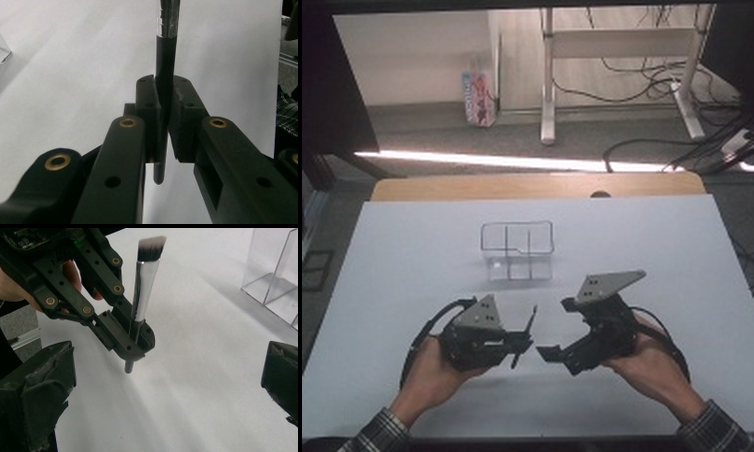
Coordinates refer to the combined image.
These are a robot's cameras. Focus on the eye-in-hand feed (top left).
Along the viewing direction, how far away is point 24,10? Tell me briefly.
The camera is separated from point 24,10 by 25.3cm.
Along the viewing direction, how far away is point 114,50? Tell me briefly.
The camera is separated from point 114,50 by 23.5cm.
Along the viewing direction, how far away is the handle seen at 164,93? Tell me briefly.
The camera is separated from the handle seen at 164,93 by 10.0cm.
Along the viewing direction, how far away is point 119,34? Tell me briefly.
The camera is separated from point 119,34 by 24.8cm.
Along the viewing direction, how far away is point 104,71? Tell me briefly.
The camera is separated from point 104,71 by 21.8cm.
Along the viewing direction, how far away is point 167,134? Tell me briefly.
The camera is separated from point 167,134 by 10.9cm.
